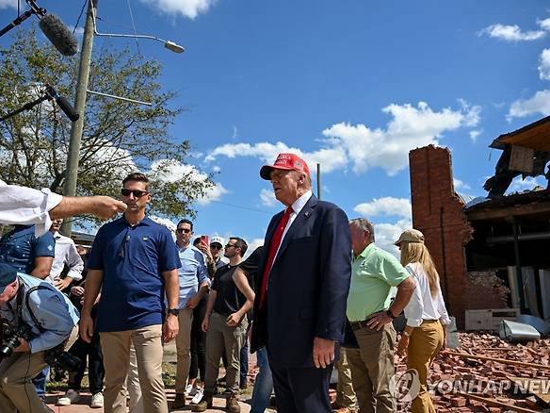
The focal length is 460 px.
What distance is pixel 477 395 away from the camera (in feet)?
20.8

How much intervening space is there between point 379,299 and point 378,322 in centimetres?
22

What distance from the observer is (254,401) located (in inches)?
182

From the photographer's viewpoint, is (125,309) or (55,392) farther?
(55,392)

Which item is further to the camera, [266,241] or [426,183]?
[426,183]

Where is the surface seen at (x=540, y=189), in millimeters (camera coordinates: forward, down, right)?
(16395, -579, 9333)

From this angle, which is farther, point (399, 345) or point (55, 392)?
point (55, 392)

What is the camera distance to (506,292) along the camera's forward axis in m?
16.5

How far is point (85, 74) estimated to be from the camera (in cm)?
893

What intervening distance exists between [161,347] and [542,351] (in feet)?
33.0

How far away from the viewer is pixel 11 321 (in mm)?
3678

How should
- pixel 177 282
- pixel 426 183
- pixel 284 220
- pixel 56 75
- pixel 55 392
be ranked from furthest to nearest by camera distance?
pixel 426 183 > pixel 56 75 > pixel 55 392 > pixel 177 282 > pixel 284 220

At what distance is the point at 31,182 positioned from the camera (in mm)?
15482

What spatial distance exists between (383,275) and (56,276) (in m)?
3.86

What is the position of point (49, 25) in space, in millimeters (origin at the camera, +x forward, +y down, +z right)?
(5641, -2229, -2788)

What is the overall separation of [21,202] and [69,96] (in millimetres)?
15437

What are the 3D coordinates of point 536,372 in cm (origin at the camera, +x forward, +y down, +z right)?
(796, 284, 447)

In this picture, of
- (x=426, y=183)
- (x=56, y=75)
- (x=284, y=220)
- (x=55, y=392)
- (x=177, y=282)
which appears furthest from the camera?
(x=426, y=183)

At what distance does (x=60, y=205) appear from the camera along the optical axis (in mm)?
2082

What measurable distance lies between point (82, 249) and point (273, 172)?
21.9ft

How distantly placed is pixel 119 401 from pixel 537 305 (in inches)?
651

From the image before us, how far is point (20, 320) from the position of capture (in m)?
3.62

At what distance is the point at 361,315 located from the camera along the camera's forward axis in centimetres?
435
